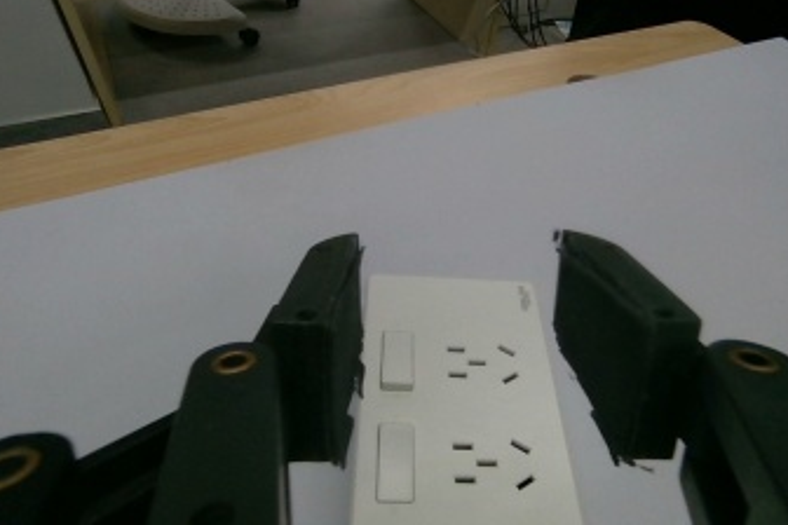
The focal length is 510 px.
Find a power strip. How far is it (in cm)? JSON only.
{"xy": [463, 460], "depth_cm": 19.5}
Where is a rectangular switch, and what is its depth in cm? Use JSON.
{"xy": [397, 341], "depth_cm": 22.8}
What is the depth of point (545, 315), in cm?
27.7
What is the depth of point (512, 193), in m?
0.34
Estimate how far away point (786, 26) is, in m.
0.90
